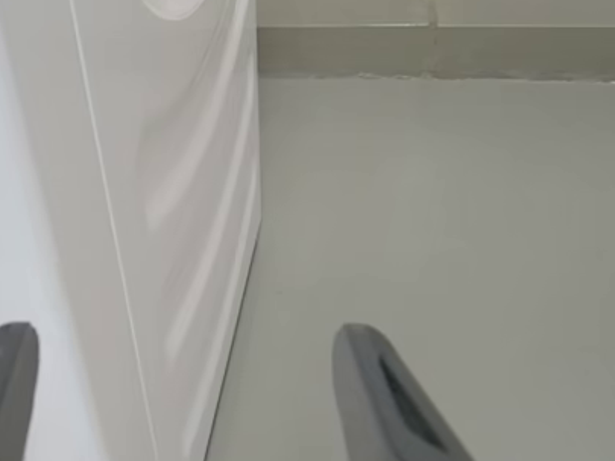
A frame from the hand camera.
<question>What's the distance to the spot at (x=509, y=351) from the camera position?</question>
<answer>0.630 m</answer>
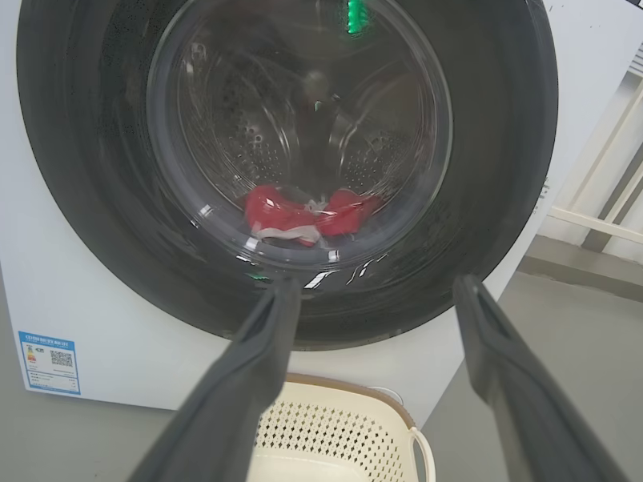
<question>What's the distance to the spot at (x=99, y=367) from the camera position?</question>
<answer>0.552 m</answer>
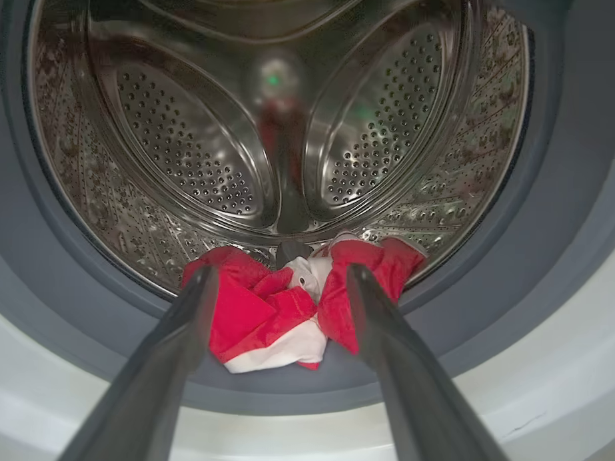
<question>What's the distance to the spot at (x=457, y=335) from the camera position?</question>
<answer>0.211 m</answer>
